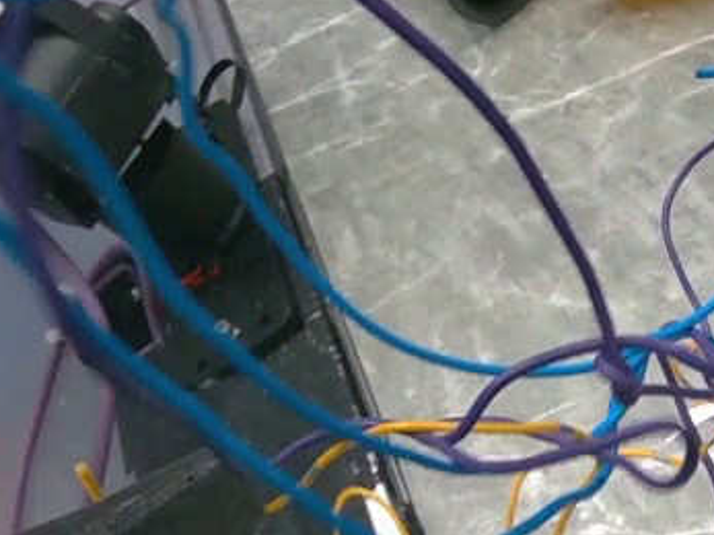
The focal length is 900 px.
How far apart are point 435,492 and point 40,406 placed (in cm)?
26.8

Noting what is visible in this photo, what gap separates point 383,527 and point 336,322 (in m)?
0.116

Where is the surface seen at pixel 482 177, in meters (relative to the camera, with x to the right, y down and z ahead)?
(0.061, -0.043, 0.437)

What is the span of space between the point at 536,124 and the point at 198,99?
0.238 meters

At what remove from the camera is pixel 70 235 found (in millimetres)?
606

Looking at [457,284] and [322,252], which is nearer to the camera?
[457,284]

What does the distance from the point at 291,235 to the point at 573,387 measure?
199 mm

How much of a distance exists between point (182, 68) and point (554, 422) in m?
0.344

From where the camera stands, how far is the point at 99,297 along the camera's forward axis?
0.543 m

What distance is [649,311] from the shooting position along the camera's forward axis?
0.342 meters

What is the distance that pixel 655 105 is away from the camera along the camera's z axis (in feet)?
1.304

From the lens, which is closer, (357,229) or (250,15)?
(357,229)

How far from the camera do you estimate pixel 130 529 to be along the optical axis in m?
0.109

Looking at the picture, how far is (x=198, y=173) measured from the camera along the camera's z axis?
483mm

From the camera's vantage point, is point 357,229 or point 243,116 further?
point 243,116

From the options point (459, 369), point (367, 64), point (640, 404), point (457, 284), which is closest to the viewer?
point (640, 404)

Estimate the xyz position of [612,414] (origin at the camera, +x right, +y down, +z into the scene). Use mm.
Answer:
(92, 53, 312)

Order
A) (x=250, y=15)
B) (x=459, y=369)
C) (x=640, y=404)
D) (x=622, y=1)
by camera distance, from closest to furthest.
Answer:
1. (x=640, y=404)
2. (x=459, y=369)
3. (x=622, y=1)
4. (x=250, y=15)

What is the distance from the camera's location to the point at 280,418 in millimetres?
421

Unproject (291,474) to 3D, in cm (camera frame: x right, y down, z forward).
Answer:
(-2.8, 9.1, 39.8)

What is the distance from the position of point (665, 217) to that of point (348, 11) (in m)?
0.289

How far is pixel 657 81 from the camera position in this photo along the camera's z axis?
1.330 feet

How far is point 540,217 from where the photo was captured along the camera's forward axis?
0.403m
